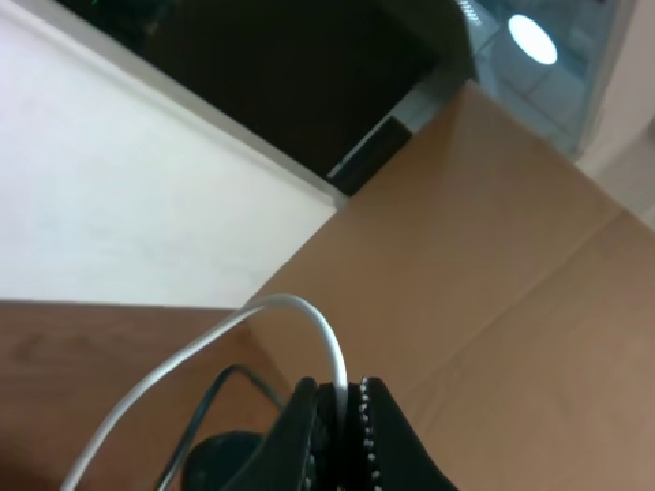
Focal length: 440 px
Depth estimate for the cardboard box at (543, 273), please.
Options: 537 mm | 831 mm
831 mm
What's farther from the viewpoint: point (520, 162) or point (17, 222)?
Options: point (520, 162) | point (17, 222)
point (520, 162)
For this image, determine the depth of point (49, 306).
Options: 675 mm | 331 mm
675 mm
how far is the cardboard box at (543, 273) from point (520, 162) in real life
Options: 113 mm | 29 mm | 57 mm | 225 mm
225 mm
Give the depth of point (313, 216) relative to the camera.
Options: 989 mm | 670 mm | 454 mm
989 mm
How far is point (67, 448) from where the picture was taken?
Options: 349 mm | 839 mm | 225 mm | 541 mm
541 mm
